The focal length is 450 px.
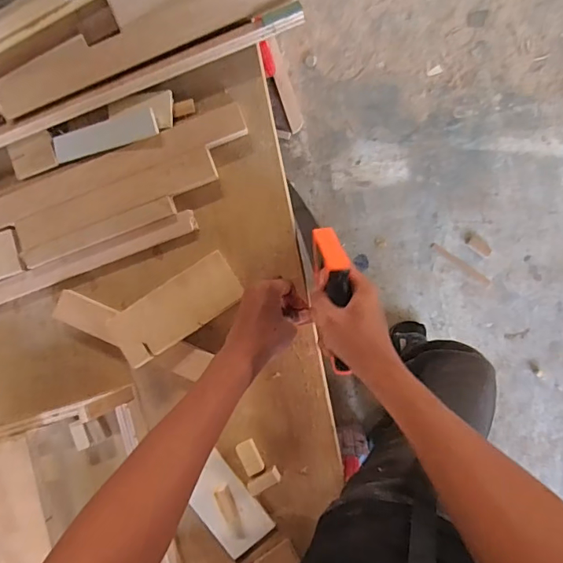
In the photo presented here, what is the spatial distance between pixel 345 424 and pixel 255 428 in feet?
2.55

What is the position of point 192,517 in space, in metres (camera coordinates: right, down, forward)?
(-0.118, 0.313, 0.598)

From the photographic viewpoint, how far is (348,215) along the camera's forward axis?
4.374ft

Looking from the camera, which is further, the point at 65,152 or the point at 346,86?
the point at 346,86

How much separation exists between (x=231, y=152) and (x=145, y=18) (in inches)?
8.08

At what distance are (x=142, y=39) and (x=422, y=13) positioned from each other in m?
1.04

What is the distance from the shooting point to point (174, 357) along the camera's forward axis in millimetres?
574

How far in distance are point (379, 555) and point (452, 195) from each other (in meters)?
1.09

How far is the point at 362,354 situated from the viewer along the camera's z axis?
42.6 centimetres

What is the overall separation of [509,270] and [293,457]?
0.98 metres

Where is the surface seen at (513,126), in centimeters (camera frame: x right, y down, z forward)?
(65.7, -43.9, 128.1)

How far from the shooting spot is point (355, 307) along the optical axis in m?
0.45

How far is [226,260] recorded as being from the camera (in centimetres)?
58.0

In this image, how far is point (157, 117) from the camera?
1.912ft

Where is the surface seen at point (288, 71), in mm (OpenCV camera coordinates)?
(20, -636, 1365)

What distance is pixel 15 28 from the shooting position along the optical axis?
594 mm

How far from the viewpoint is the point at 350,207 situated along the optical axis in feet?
4.37

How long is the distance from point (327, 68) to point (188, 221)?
0.98m

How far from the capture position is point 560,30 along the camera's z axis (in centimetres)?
126.1

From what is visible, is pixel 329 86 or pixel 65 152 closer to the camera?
pixel 65 152
